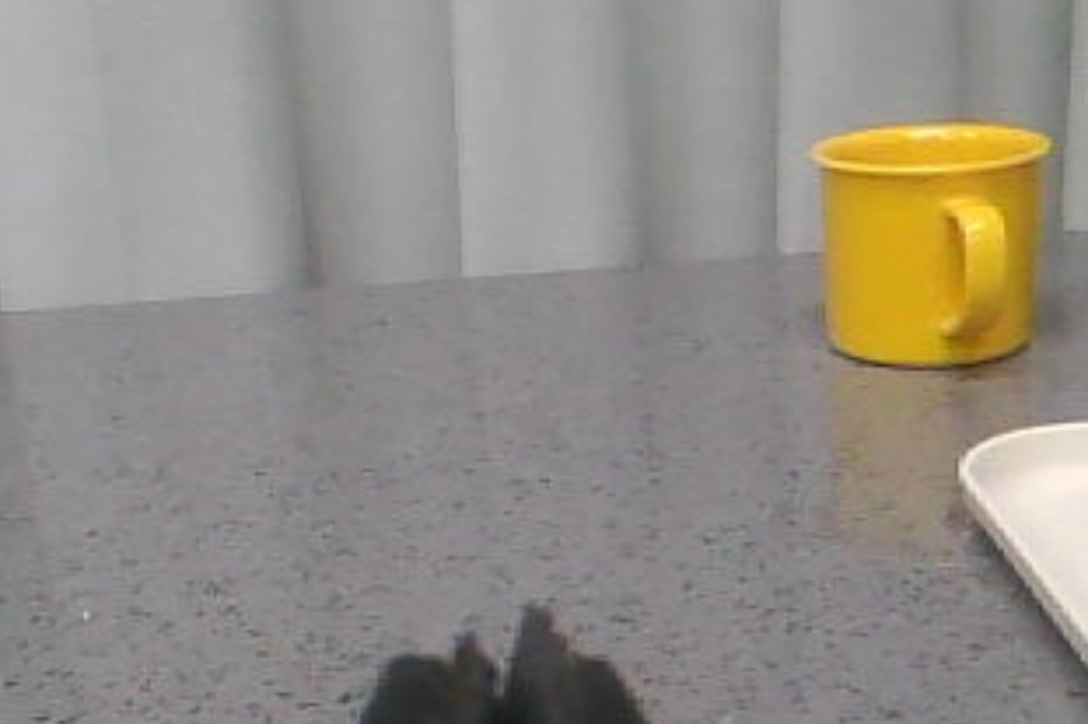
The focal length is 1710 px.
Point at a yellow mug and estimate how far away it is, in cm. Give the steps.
Location: (928, 204)
Edges: (827, 244), (1037, 244)
Size in the image = 1037 - 827 = 210 px
Physical size ~ 6.6 cm
Depth = focal length * physical size / size in the image = 1710 * 6.6 / 210 = 53.7 cm
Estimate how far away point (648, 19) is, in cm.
70.5
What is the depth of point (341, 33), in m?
0.703
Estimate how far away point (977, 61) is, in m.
0.716
